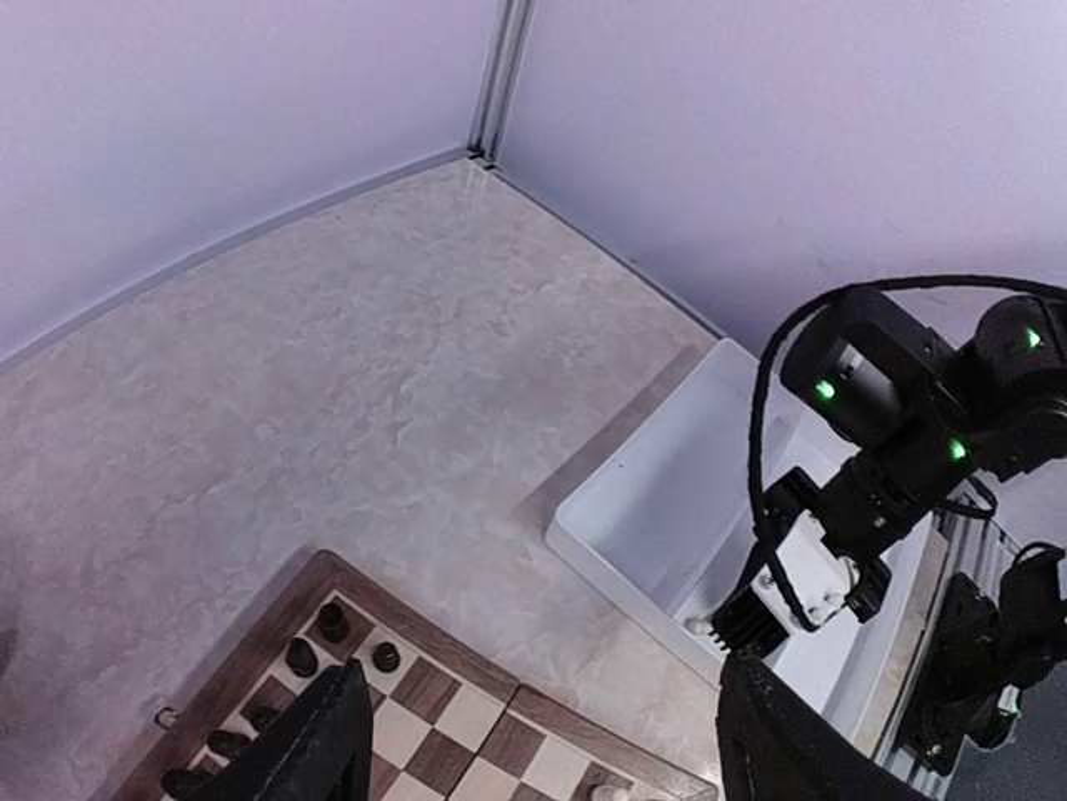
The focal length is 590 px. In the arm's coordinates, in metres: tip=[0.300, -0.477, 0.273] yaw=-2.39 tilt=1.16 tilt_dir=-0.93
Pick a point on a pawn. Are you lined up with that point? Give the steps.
Pawn: pixel (302, 659)
Where the gripper would land, going straight down: (435, 771)
Gap right in the image: about -0.077 m
Gap up in the image: about 0.054 m
Image right, in the arm's axes = (cos(yaw), sin(yaw)) = (cos(-2.39), sin(-2.39)) = (-0.731, -0.683)
Image up, in the arm's axes = (-sin(yaw), cos(yaw)) = (0.683, -0.731)
Move = gap right * image right + gap up * image up = -0.077 * (-0.731, -0.683) + 0.054 * (0.683, -0.731) = (0.093, 0.013) m
Target = tip + move = (0.300, -0.477) + (0.093, 0.013) = (0.393, -0.464) m
Distance to move = sqrt(0.093^2 + 0.013^2) = 0.094 m
Lined up (within 0.02 m)? 0.094 >= 0.02, so no
